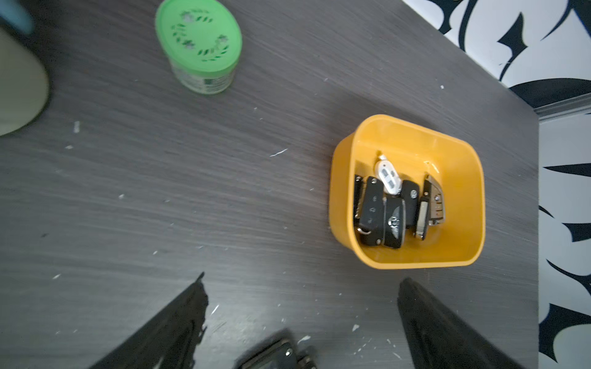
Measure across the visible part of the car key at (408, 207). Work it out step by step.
Physical span ≈ 6.6 cm
Endpoints: (406, 227), (411, 181)
Apparent span = √((411 − 406)² + (227 − 181)²) = 46 px
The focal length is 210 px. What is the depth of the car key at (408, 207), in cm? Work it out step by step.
Distance = focal length × physical span / apparent span = 210 × 6.6 / 46 = 30.1 cm
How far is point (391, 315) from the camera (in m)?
0.302
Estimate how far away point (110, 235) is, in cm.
18.7
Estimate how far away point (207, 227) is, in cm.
21.8
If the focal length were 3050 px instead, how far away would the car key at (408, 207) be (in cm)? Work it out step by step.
Distance = focal length × physical span / apparent span = 3050 × 6.6 / 46 = 437.6 cm
